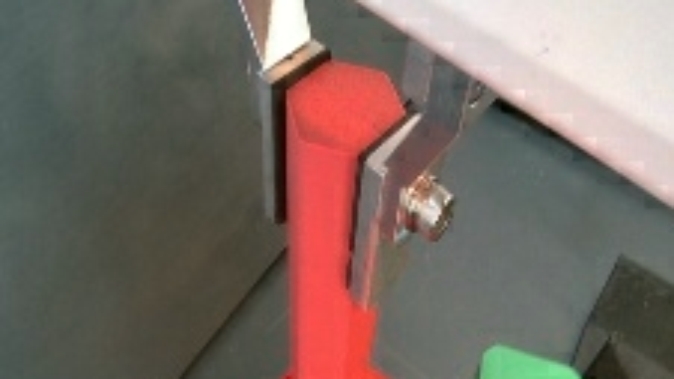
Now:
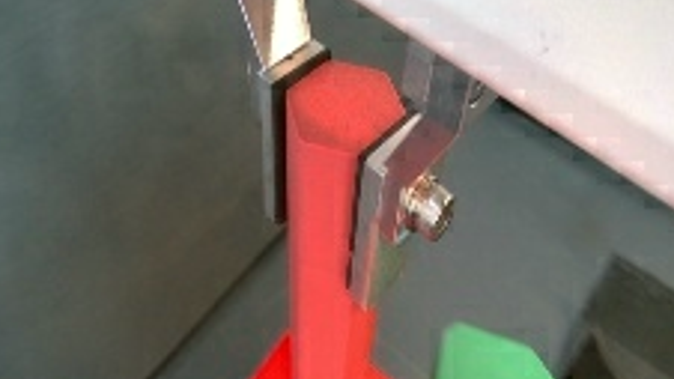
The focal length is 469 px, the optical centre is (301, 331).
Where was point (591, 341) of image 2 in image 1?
[607, 347]
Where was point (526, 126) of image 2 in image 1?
[523, 131]
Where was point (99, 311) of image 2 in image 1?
[107, 339]
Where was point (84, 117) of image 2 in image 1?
[87, 142]
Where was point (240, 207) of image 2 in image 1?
[244, 225]
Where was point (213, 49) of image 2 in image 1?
[214, 66]
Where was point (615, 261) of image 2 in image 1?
[622, 263]
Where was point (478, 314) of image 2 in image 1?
[487, 322]
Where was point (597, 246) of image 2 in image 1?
[600, 247]
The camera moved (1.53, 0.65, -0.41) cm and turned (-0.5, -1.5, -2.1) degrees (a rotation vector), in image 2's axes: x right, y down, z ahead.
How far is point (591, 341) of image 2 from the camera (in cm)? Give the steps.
Same point in image 1: (607, 347)
Lens distortion: small
Without the rotation = (607, 347) rotated by (0.5, 1.5, 2.1) degrees = (624, 355)
Disparity in x = 624 − 591 = 33 px
Pixels from centre = 624 − 301 = 323 px
Depth = (focal length × move right − pixels from centre × move ahead) ÷ disparity = (469 × 1.53 − 323 × (-0.41)) ÷ 33 = (717.57 − (-132.43)) ÷ 33 = 850 ÷ 33 = 25.8 cm
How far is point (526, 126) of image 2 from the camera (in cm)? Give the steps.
Same point in image 1: (523, 131)
Lens distortion: small, but non-square pixels can throw off triangulation
Depth ≈ 43.9 cm
